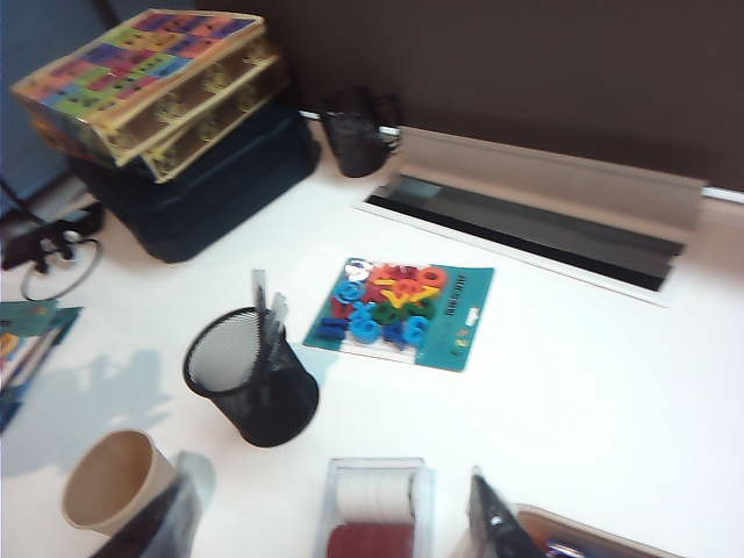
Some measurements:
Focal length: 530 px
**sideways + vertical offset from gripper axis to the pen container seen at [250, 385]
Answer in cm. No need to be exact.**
It's 10 cm to the left and 21 cm down in the gripper's frame.

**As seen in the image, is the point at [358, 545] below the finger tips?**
Yes.

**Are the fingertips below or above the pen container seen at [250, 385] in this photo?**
In the photo, the fingertips are below the pen container seen at [250, 385].

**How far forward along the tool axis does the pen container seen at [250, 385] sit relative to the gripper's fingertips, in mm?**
245 mm along the approach axis.

